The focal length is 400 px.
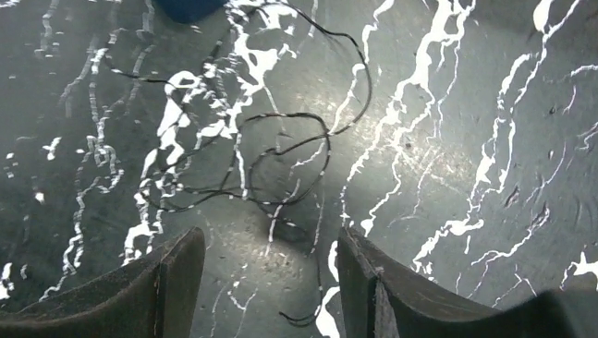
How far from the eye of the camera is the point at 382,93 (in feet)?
0.827

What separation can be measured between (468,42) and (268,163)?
14.3 centimetres

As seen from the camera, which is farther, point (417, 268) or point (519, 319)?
point (417, 268)

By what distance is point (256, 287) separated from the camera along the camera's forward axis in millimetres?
258

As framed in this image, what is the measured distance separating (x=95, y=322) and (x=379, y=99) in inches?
8.56

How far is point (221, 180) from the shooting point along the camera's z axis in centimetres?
25.8

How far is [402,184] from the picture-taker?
0.252 metres

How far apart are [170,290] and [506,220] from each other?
218 mm

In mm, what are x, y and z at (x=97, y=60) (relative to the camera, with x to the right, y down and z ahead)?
(-132, -71, 261)

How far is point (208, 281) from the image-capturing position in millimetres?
259

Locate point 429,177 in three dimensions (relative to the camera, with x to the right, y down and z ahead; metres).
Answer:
(0.081, 0.006, 0.251)

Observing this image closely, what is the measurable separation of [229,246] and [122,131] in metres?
0.103

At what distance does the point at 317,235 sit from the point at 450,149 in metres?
0.099

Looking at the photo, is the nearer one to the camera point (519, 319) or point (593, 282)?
point (519, 319)

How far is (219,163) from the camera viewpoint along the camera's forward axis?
25.8 cm

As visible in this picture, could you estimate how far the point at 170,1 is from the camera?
0.225m

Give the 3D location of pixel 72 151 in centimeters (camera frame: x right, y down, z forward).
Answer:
(-15.1, -1.1, 26.3)

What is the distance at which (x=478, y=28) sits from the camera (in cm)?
24.9

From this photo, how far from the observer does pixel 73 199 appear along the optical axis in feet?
0.864
